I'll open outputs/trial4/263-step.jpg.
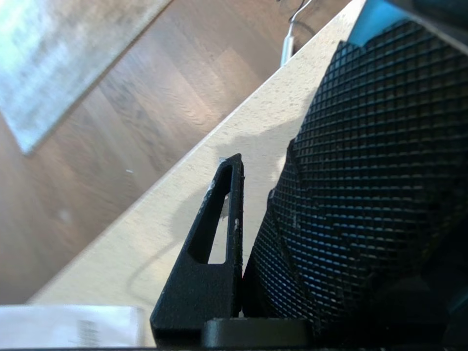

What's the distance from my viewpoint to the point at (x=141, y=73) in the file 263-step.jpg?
5.3 ft
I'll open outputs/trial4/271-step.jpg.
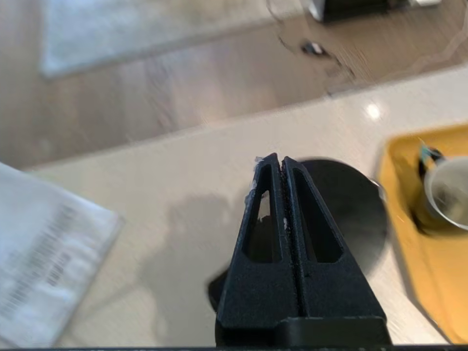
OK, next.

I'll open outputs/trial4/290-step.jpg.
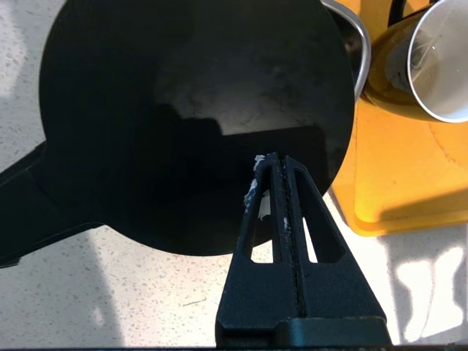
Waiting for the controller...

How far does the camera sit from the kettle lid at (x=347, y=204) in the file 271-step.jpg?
0.8 ft
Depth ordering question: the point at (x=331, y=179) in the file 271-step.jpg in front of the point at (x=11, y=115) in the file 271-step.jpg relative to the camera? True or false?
true
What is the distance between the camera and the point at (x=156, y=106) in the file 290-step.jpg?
0.4 ft
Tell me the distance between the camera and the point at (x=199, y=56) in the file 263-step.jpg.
4.9 ft
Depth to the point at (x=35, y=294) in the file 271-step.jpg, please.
1.6 ft
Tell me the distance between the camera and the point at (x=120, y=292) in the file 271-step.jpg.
1.5 ft
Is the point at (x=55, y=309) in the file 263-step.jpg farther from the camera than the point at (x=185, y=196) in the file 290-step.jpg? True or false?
true
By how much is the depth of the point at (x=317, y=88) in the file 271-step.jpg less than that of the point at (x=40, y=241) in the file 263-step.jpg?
0.9 ft
